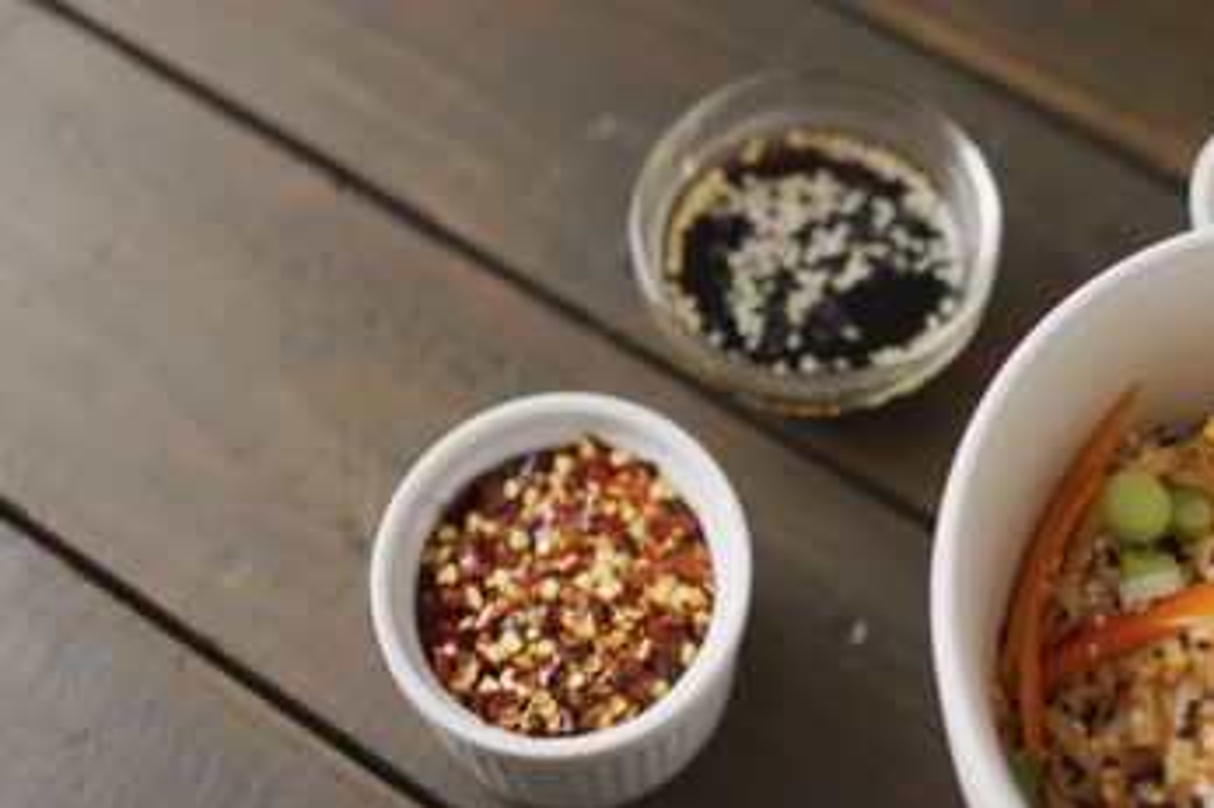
Q1. Estimate depth: point <421, 36>.
A1. 25 in

Q2. Depth of the white ceramic bowl @ <596, 750> from the viewer?
A2. 22 in

Q3. how far away is the crushed red pepper in ramekin @ <565, 592> from the camera in this shot
A3. 23 in

Q4. How far apart, point to point, are the crushed red pepper in ramekin @ <565, 592> and the small glass bowl @ <837, 117>?
A4. 5 in

Q5. Please tell me the depth of the small glass bowl @ <837, 117> as seen from the camera.
A5. 25 in

Q6. Determine whether point <295, 267> is positioned at a distance of less than 50 in from the camera. (yes/no)
A6. yes

Q7. Guess how far point <753, 711> is from the lens.
A7. 23 in

